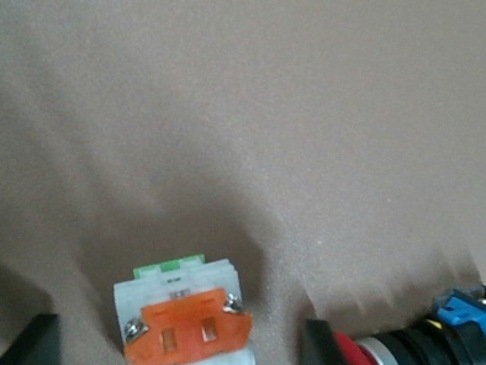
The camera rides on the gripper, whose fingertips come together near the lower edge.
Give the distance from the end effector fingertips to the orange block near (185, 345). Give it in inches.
Close to 1.4 in.

